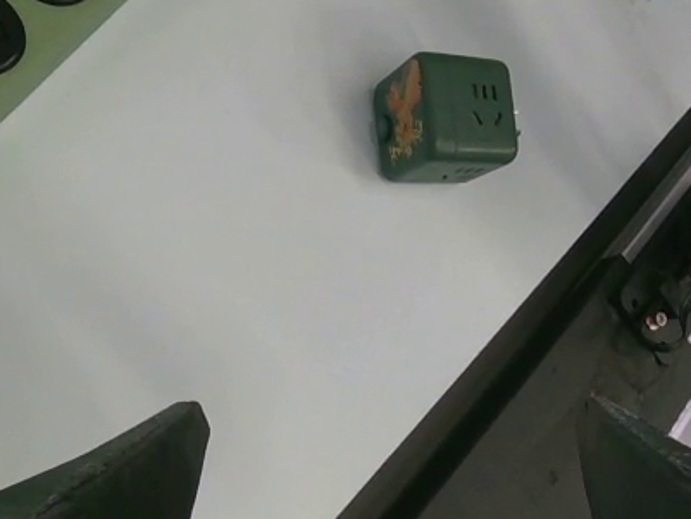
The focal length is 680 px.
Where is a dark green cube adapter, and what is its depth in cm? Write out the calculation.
Pixel: (445, 114)
Edge pixels: (376, 117), (514, 117)
Size in pixels = 514 - 376 = 138 px
Actual size ≈ 7.5 cm
Distance = focal length * actual size / size in pixels = 680 * 7.5 / 138 = 37.0 cm
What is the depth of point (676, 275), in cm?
47.9
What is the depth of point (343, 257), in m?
0.371
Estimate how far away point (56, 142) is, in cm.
30.4
